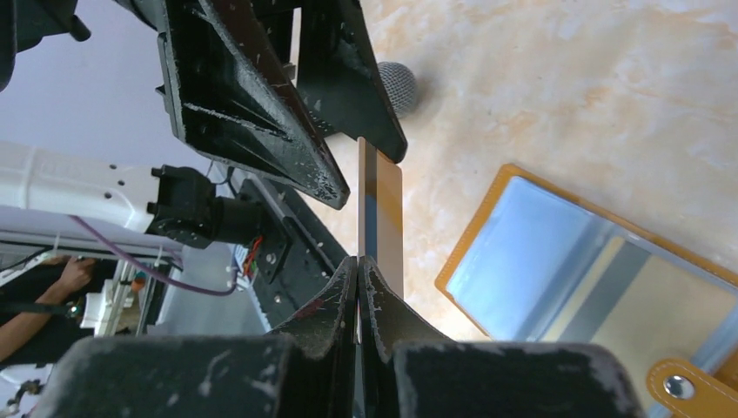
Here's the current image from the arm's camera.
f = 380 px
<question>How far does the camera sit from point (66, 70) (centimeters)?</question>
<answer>58.4</answer>
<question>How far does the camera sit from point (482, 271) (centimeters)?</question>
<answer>25.4</answer>
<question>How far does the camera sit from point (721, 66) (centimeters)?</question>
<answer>18.4</answer>
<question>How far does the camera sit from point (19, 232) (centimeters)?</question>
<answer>64.3</answer>
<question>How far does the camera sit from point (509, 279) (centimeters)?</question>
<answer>23.7</answer>
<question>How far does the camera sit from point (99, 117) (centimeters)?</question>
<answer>63.6</answer>
